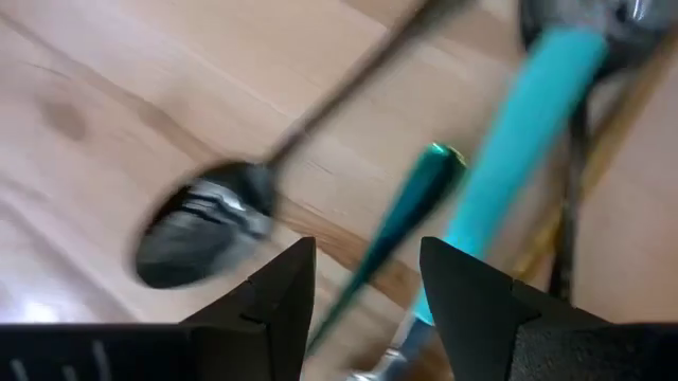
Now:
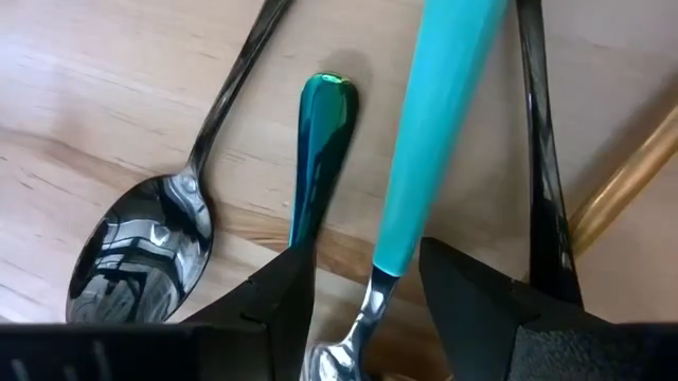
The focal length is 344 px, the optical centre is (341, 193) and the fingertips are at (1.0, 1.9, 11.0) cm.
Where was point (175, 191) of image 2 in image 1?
[248, 178]
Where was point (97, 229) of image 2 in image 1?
[170, 192]
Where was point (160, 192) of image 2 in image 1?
[235, 176]
